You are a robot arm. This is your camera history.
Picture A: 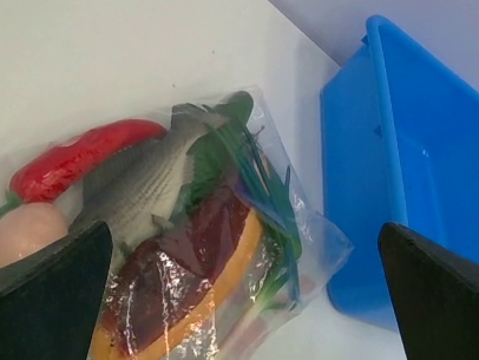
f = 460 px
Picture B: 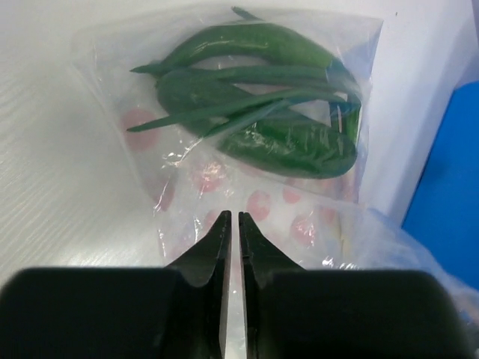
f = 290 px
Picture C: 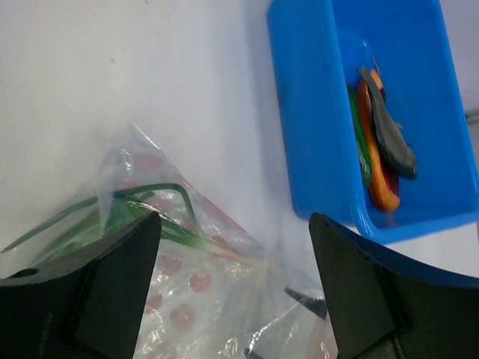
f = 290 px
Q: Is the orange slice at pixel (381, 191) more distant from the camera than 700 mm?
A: no
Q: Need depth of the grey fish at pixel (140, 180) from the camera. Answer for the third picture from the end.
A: 366 mm
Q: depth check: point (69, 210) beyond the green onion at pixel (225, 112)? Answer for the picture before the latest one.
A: no
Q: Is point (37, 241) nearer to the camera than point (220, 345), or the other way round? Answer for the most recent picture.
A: point (37, 241)
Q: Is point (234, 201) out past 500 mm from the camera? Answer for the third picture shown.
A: no
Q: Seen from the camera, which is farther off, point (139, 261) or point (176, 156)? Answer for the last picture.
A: point (176, 156)
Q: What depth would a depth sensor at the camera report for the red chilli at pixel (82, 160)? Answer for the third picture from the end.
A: 350 mm
